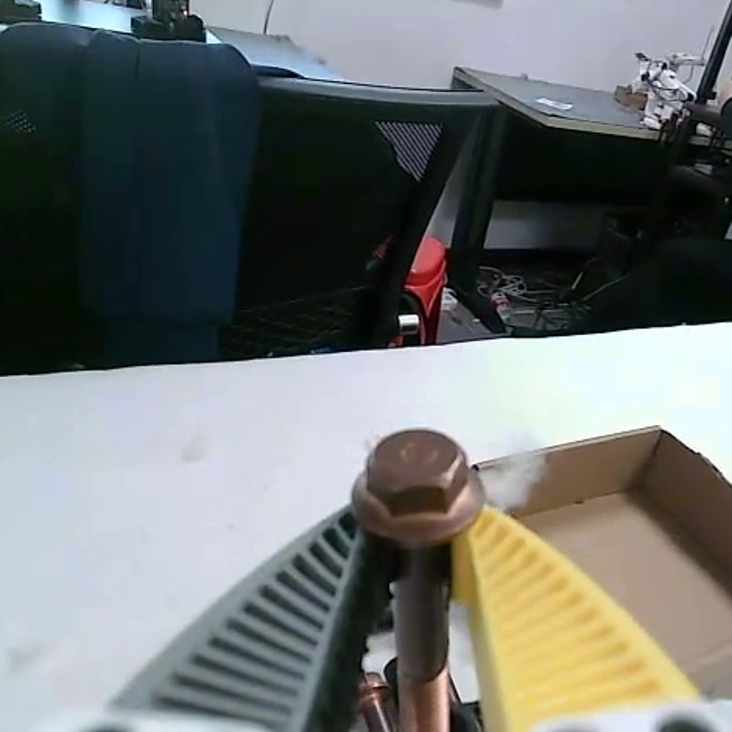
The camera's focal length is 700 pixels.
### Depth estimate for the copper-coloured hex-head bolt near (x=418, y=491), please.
About 11.4cm.

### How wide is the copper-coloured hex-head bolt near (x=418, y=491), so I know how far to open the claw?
About 2.0cm.

